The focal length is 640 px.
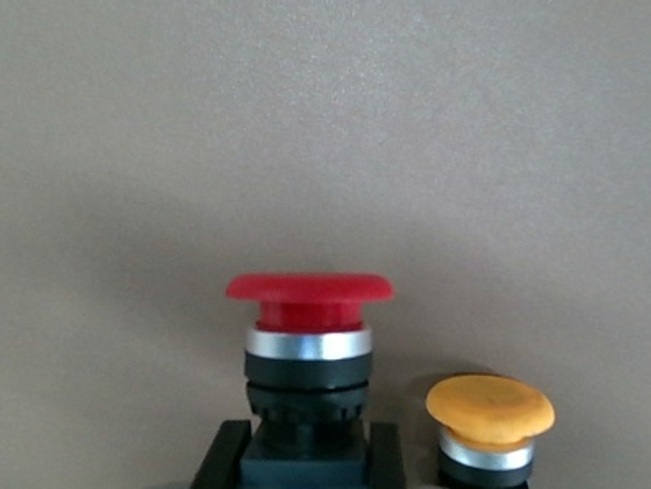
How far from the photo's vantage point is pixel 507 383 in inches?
8.03

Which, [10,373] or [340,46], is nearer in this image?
[340,46]

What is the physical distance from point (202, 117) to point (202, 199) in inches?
1.07

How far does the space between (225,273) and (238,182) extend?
0.031 m

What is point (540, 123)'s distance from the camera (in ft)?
0.665

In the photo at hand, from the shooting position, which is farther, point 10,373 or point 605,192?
point 10,373

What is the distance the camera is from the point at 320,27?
0.205 metres

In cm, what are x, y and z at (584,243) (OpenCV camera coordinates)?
(8.6, 0.0, 20.5)

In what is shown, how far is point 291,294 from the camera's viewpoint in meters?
0.139

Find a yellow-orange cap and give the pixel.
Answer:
(489, 411)

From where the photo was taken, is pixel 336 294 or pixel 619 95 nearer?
pixel 336 294

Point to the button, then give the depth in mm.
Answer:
[307,327], 142 mm

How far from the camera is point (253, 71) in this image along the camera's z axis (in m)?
0.209

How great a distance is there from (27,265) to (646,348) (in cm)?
21.2

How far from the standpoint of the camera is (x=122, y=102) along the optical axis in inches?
8.39

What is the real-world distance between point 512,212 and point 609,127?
0.042m

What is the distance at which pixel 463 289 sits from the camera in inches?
8.28

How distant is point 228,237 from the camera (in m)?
0.215

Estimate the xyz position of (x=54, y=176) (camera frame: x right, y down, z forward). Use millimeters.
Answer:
(-91, -23, 218)
